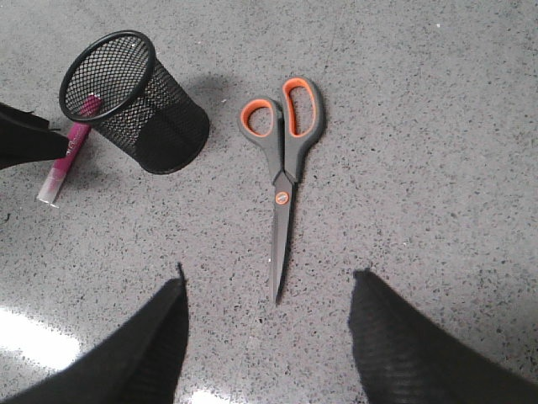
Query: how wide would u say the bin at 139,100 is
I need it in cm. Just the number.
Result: 7.5
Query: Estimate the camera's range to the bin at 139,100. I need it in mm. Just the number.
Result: 312
